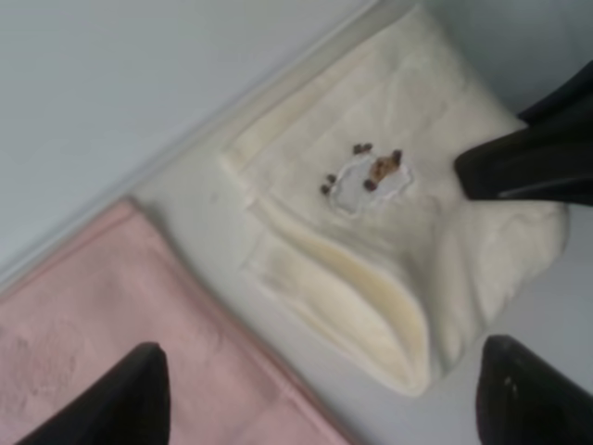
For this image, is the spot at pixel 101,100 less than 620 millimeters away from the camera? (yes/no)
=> yes
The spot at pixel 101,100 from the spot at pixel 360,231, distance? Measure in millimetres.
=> 141 millimeters
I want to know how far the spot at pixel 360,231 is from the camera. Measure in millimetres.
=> 294 millimeters
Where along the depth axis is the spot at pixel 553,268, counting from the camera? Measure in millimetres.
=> 322 millimeters
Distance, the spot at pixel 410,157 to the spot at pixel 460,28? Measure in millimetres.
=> 76 millimeters
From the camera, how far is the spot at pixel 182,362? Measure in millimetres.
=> 273 millimeters
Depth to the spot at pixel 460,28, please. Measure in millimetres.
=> 308 millimeters
